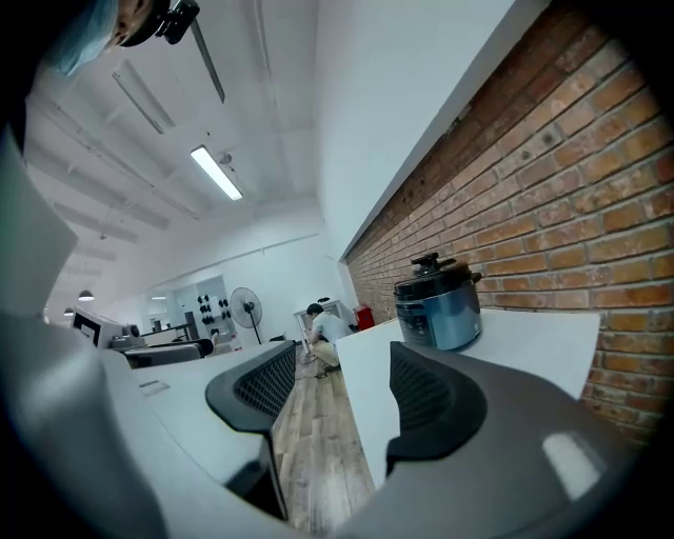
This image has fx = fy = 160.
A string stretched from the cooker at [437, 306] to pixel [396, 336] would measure thirty-two centimetres.
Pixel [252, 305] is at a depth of two hundred eighty-five centimetres.
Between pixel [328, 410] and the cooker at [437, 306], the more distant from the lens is pixel [328, 410].
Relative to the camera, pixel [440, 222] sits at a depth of sixty-five centimetres.
